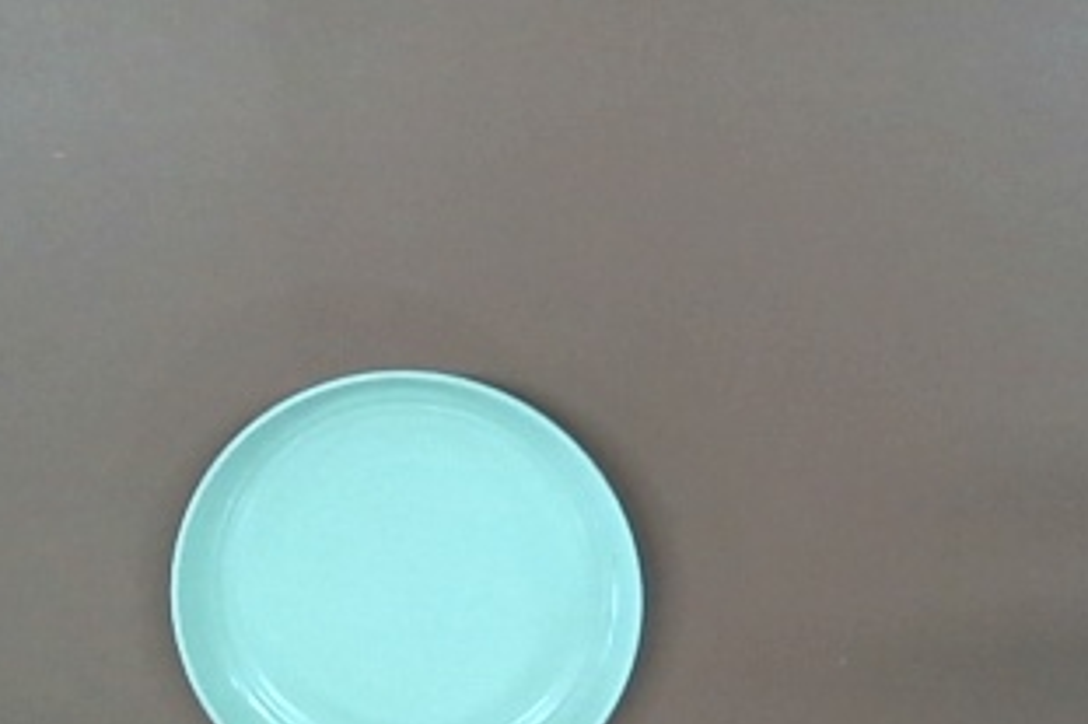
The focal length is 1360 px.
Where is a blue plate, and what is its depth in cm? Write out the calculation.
Location: (404, 582)
Edge pixels: (173, 596), (641, 596)
Size in the image = 641 - 173 = 468 px
Actual size ≈ 19.9 cm
Depth = focal length * actual size / size in the image = 1360 * 19.9 / 468 = 57.8 cm
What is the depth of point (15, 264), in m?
0.572
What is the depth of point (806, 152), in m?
0.559
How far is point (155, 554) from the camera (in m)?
0.595
